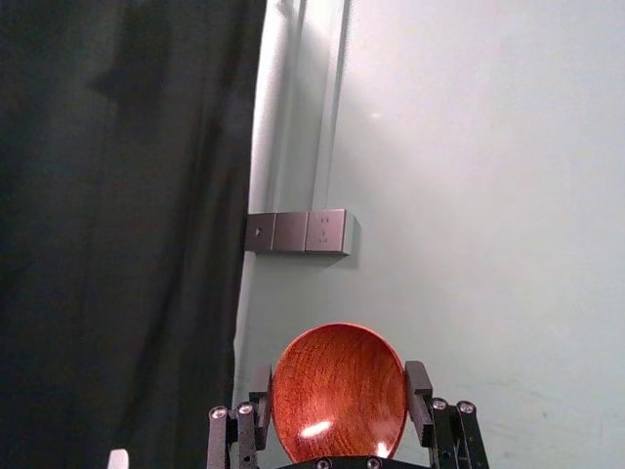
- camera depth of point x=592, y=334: 542 mm
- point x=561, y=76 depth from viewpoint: 625 mm
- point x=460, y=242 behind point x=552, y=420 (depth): 116 mm
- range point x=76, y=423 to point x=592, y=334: 883 mm
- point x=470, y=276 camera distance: 646 mm
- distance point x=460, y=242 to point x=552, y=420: 293 mm
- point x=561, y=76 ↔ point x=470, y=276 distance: 359 mm
